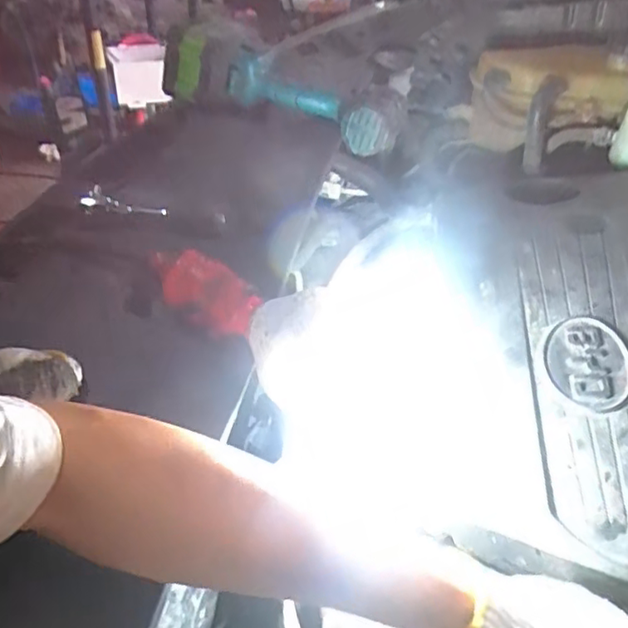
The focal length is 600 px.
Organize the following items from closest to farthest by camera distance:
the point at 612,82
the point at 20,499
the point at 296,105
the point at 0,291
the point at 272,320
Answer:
the point at 20,499 → the point at 272,320 → the point at 0,291 → the point at 296,105 → the point at 612,82

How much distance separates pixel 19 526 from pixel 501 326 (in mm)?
436

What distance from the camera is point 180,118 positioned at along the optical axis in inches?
27.41

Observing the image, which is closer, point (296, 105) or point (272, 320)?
point (272, 320)

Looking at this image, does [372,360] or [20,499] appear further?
[372,360]

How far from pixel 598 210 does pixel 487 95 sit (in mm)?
254

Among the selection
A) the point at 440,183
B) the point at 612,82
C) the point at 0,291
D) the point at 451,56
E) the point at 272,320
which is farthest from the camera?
the point at 440,183

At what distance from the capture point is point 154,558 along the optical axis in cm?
29.1

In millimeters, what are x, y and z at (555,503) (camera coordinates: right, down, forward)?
(164, 129, 408)

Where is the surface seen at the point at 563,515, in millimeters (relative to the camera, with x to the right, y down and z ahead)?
(167, 135, 402)

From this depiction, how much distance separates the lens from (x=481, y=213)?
2.516ft

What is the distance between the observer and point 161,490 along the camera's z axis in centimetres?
28.1

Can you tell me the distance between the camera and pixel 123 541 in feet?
0.930

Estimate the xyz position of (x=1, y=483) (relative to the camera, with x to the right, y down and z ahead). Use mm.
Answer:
(-126, 68, 242)

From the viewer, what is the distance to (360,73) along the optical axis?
2.774ft

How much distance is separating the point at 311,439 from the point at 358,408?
0.152ft

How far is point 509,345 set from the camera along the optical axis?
1.784 ft

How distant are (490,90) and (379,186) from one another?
0.267 m

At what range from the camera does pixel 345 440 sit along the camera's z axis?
0.488 metres

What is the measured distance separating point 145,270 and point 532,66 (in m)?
0.639

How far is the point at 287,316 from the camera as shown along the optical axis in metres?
0.406

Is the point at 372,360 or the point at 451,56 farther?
the point at 451,56

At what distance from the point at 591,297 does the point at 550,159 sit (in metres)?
0.368
